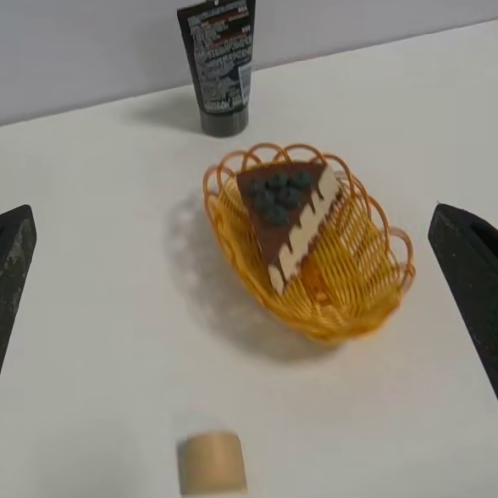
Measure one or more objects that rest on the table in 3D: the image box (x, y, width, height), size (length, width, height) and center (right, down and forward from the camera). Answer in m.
- small tan cylinder: [177, 432, 70, 64]; [0.038, 0.029, 0.023]; [-0.022, 0.125, 0.317] m

